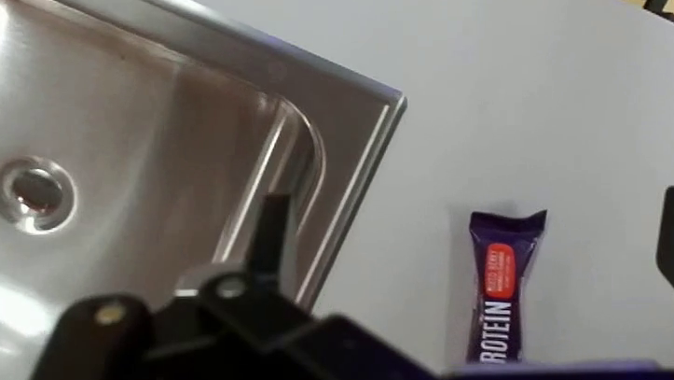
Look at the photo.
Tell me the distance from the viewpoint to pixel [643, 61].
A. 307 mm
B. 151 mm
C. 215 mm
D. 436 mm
D
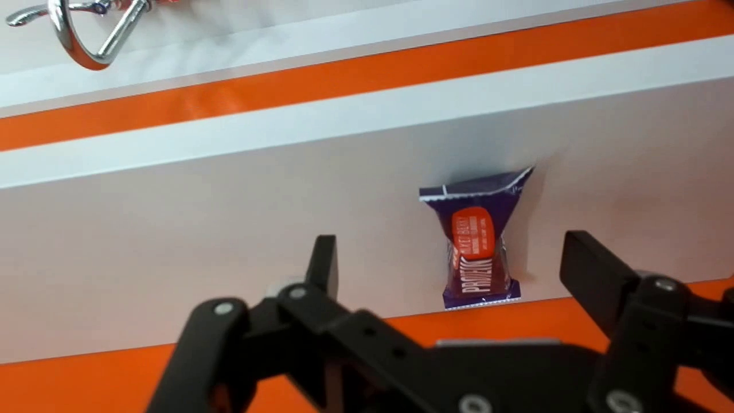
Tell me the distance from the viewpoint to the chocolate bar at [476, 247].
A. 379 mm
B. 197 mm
B
